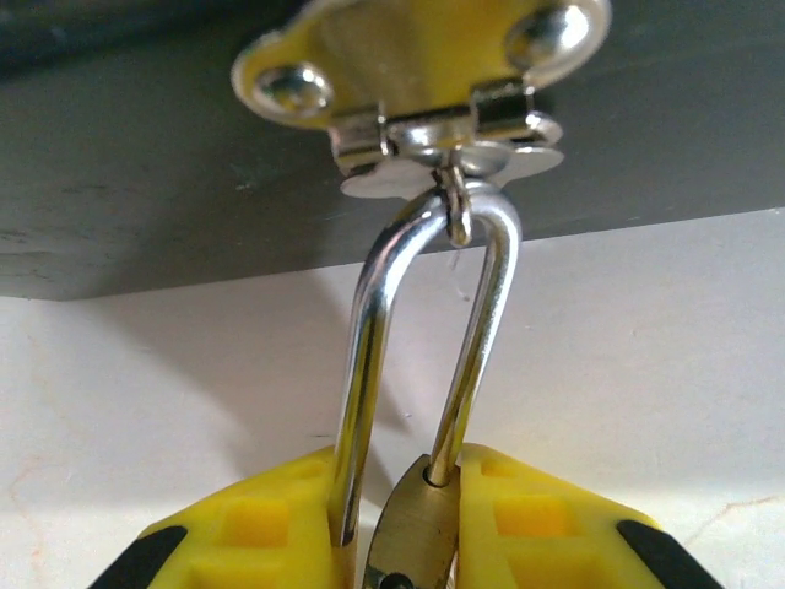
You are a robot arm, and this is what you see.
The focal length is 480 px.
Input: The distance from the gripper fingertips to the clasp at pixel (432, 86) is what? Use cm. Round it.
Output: 7 cm
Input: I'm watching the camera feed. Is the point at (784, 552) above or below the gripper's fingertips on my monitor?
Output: below
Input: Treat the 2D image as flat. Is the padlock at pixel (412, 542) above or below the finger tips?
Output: below
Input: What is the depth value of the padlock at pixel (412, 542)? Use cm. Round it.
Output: 8 cm
